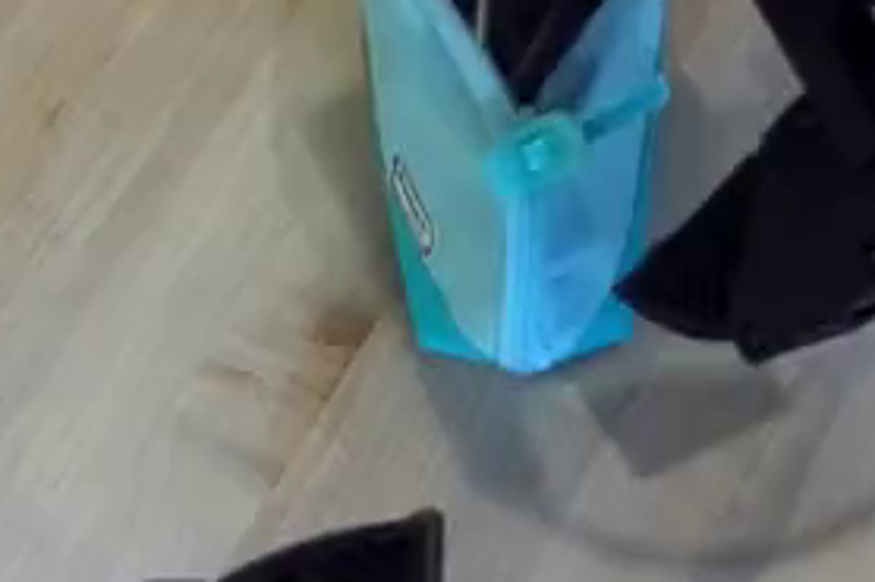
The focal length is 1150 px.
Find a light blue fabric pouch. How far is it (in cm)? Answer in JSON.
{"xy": [514, 184], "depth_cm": 32.0}
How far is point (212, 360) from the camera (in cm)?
40.5
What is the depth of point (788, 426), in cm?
40.1
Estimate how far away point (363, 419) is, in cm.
40.0
